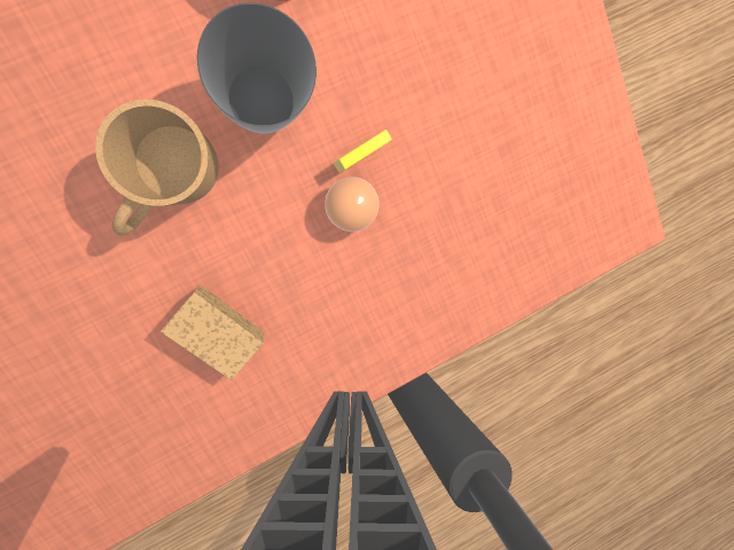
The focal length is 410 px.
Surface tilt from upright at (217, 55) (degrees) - 6°
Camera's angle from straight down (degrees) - 16°
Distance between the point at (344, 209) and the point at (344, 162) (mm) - 48 mm
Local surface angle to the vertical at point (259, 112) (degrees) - 90°
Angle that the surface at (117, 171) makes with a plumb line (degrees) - 1°
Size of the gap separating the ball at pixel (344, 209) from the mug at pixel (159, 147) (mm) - 110 mm
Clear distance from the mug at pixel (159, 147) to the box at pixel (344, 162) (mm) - 118 mm
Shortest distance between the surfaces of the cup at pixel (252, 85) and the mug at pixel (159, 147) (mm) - 23 mm
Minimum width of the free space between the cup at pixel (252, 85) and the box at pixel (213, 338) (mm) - 163 mm
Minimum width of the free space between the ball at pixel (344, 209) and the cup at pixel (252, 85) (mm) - 72 mm
